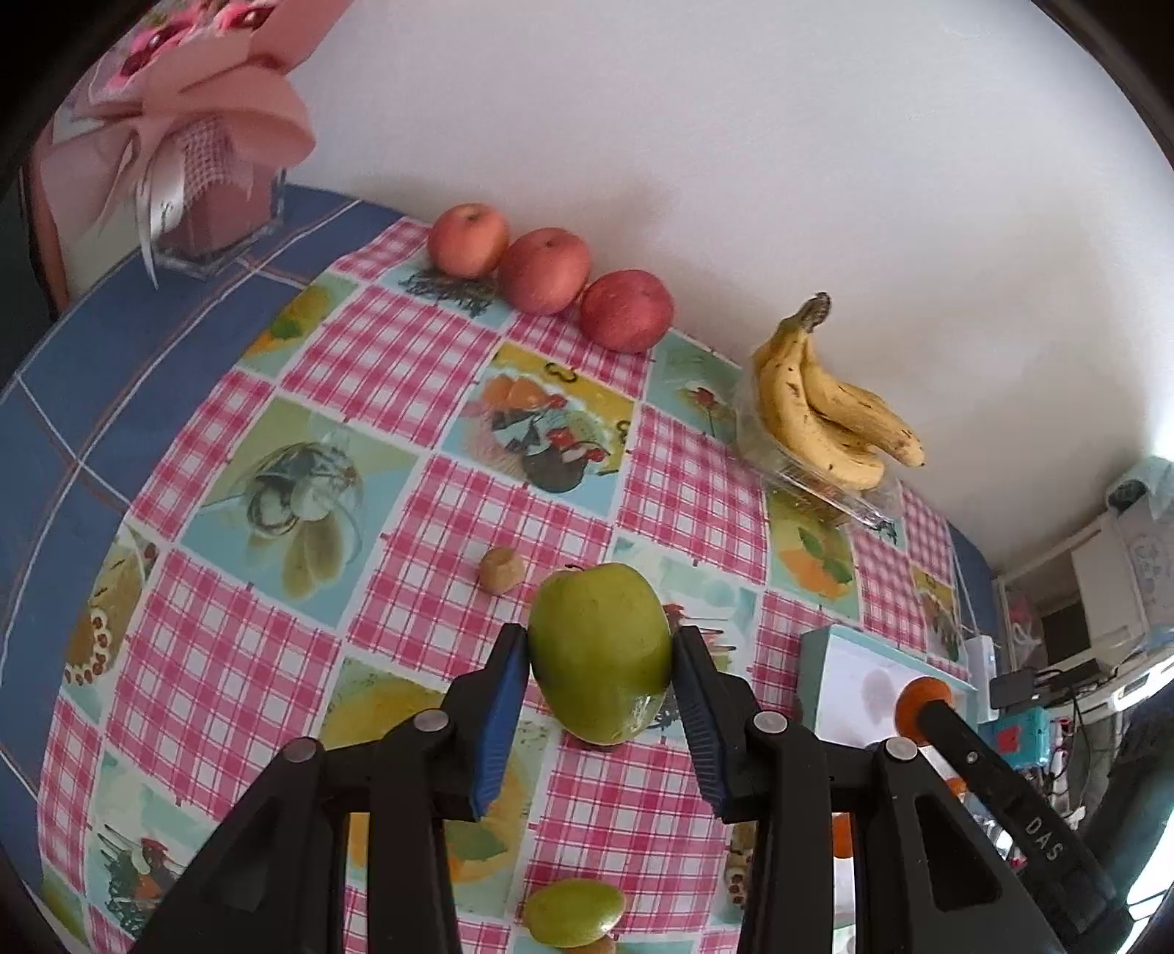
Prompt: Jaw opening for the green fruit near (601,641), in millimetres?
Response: about 35 millimetres

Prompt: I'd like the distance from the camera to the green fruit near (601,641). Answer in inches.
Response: about 4 inches

